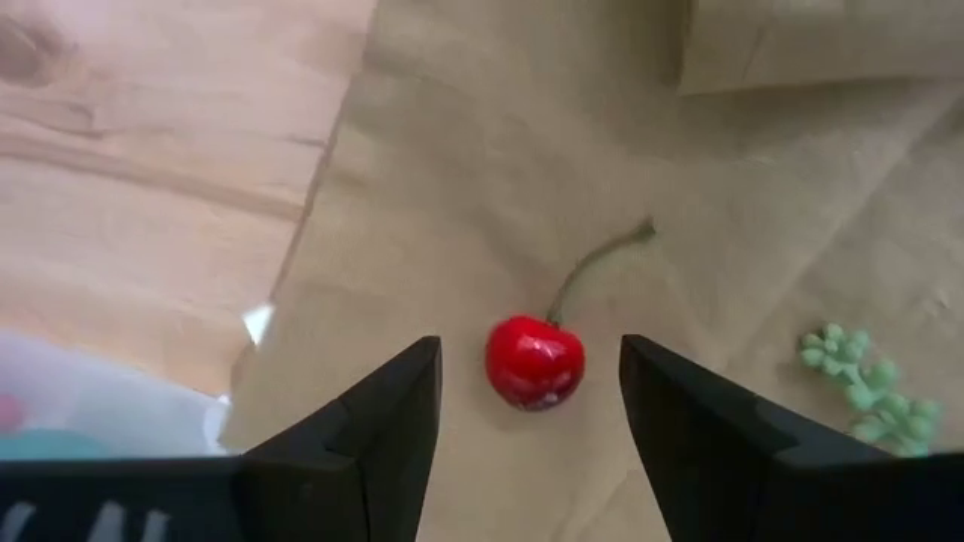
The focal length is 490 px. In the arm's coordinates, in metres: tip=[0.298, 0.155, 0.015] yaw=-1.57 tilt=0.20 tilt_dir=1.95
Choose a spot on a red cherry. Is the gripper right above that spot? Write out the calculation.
Red cherry: at (536, 362)
Going straight down, the gripper lands at: (541, 341)
Error right in the image ≈ -0.001 m
Error up in the image ≈ -0.005 m
Image right, in the arm's axes = (cos(yaw), sin(yaw)) = (cos(-1.57), sin(-1.57)) = (0.001, -1.000)
Image up, in the arm's axes = (-sin(yaw), cos(yaw)) = (1.000, 0.001)
Move = error right × image right + error up × image up = -0.001 × (0.001, -1.000) + (-0.005) × (1.000, 0.001) = (-0.005, 0.001) m
Target = tip + move = (0.298, 0.155) + (-0.005, 0.001) = (0.293, 0.156) m
Length of the move = √((-0.005)² + 0.001²) = 0.005 m
Lined up (within 0.02 m)? 0.005 < 0.02, so yes
